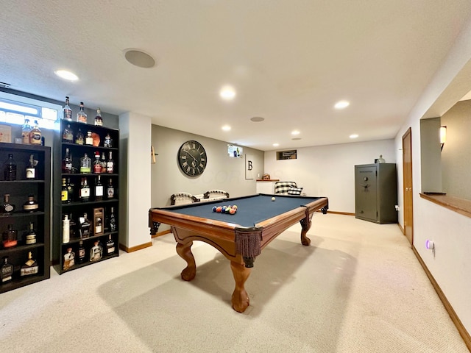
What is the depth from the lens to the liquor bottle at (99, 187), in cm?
268.9
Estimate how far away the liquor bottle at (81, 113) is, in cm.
253.5
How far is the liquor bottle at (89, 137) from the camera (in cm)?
262.0
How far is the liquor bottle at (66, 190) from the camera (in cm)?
240.8
